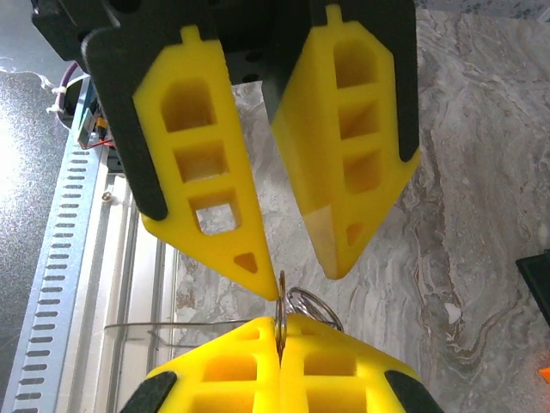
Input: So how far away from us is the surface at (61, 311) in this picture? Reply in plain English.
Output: The camera is 306 millimetres from the surface at (61, 311).
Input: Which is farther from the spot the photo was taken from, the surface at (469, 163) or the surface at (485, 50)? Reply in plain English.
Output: Looks like the surface at (485, 50).
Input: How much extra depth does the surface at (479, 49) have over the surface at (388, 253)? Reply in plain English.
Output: Just about 193 millimetres.
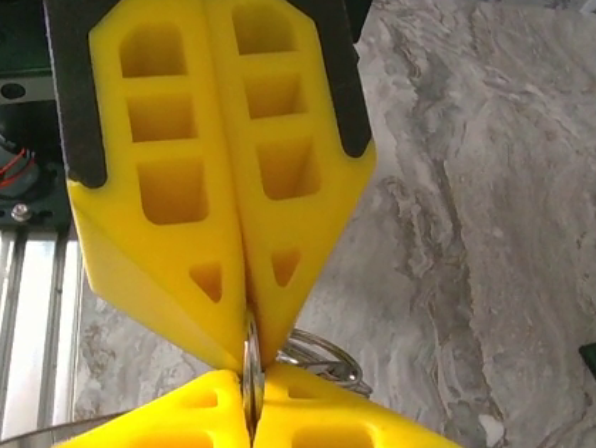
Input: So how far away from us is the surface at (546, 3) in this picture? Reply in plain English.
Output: The camera is 847 millimetres from the surface at (546, 3).
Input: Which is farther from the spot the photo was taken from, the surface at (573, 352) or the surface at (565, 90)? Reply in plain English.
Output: Looks like the surface at (565, 90).
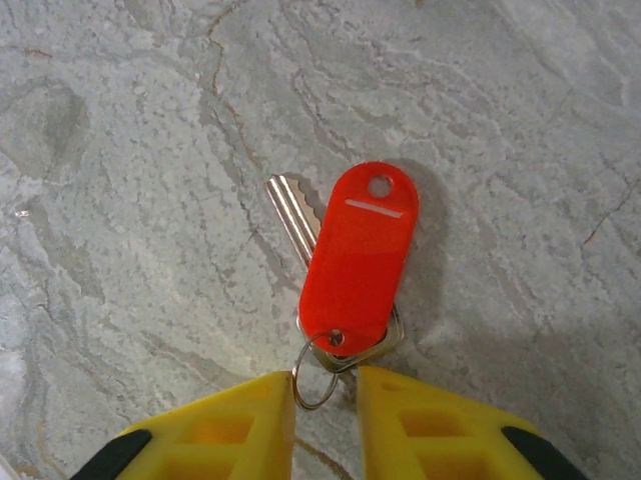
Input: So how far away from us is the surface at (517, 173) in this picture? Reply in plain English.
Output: The camera is 97 millimetres from the surface at (517, 173).
